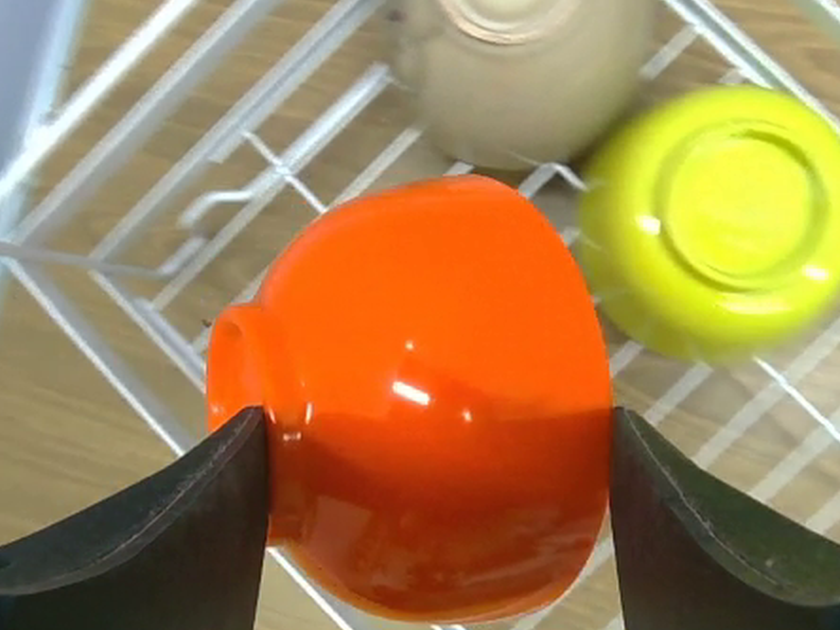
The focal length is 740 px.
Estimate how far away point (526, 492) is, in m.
0.13
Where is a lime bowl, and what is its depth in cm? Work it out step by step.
Position in the image: (727, 224)
Endpoints: (657, 107), (789, 337)
Span in pixels = √((789 − 657)² + (337 − 107)²) = 265 px
Actual span ≈ 9.7 cm
Distance from the camera = focal length × actual span ÷ span in pixels = 740 × 9.7 ÷ 265 = 27.1 cm
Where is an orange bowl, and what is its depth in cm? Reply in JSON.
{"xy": [419, 345], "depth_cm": 13.1}
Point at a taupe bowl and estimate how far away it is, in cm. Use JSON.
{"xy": [521, 23], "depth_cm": 25.8}
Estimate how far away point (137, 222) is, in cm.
36.8
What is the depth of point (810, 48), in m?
0.35
